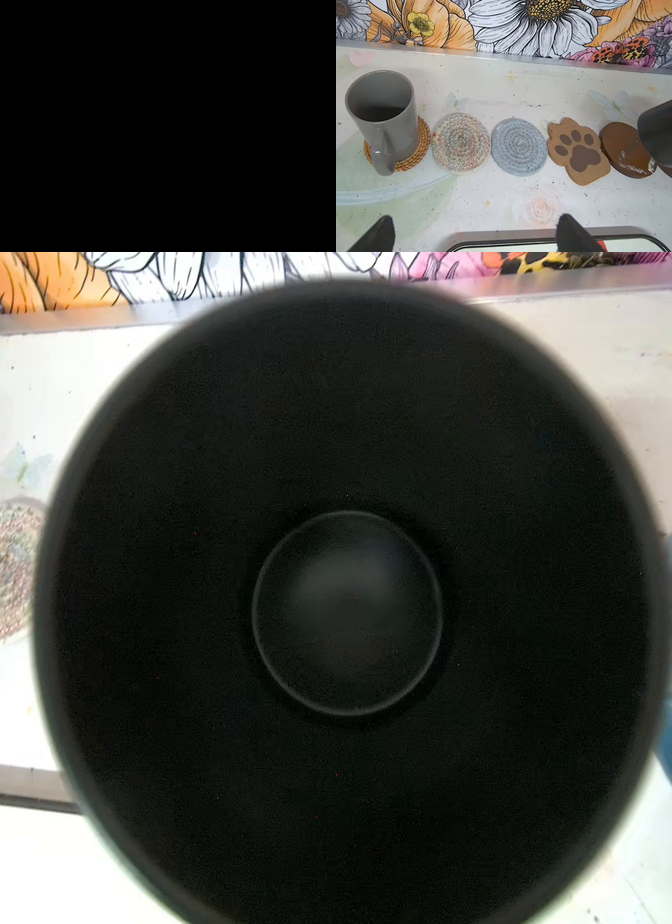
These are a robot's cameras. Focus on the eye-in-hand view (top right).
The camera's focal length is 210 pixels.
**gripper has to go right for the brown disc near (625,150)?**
Yes

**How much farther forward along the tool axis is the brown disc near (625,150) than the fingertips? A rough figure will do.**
About 26 cm along the axis.

